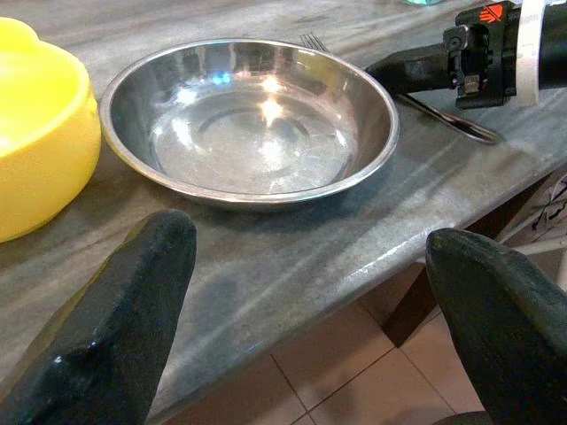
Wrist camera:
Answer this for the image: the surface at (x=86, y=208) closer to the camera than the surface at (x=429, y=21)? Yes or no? yes
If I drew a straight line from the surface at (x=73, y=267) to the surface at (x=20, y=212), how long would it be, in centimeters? 3.3
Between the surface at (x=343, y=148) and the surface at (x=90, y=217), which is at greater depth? surface at (x=343, y=148)
